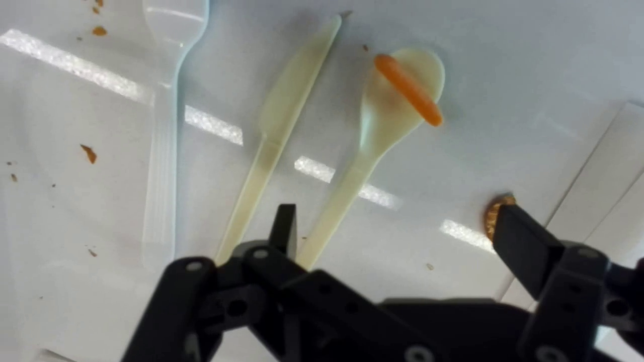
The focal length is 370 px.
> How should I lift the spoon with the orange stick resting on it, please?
Lift it slowly and keep it level so the orange stick does not roll off.
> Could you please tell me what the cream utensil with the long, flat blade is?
A plastic knife
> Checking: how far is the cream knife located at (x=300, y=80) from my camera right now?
Approximately 17.4 cm.
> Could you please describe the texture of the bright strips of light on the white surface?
Speckled and grainy
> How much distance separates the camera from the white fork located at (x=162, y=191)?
About 18.9 cm from the camera.
